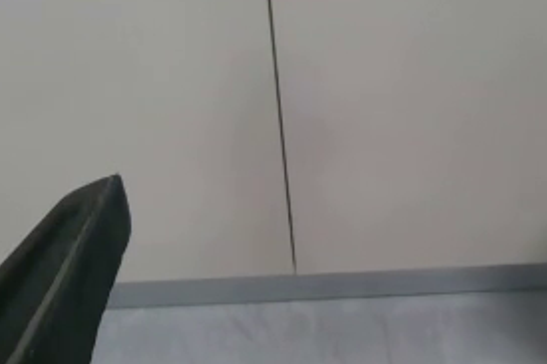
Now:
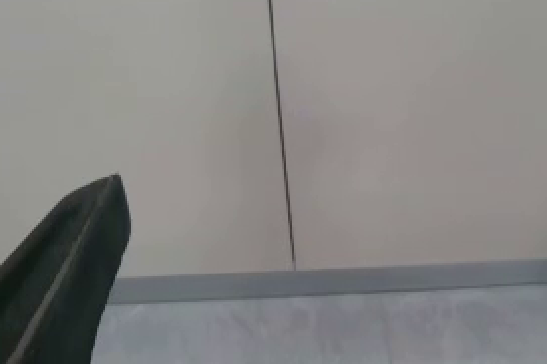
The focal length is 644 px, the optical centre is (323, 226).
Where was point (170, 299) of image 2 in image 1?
[169, 303]
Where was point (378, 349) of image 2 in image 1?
[379, 353]
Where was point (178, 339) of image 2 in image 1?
[177, 343]
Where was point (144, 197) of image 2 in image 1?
[143, 199]
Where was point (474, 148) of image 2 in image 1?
[475, 151]
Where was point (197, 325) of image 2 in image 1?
[197, 329]
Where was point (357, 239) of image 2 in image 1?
[357, 243]
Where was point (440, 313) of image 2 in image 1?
[441, 317]
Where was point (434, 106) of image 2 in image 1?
[435, 109]
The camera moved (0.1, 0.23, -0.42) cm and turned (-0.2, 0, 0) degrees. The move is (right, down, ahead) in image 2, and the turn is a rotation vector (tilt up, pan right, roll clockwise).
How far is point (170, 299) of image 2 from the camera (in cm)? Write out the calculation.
In image 1: (169, 303)
Lens distortion: small
Corrected for the turn = (169, 303) rotated by (0.2, 0, 0) degrees = (169, 301)
Shift in y = 301 − 299 = 2 px, too small to triangulate
Estimated depth ≈ 99.9 cm
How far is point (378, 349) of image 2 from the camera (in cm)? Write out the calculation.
In image 1: (379, 353)
Lens distortion: small
Corrected for the turn = (379, 353) rotated by (0.2, 0, 0) degrees = (379, 351)
Shift in y = 351 − 349 = 2 px, too small to triangulate
Estimated depth ≈ 92.5 cm
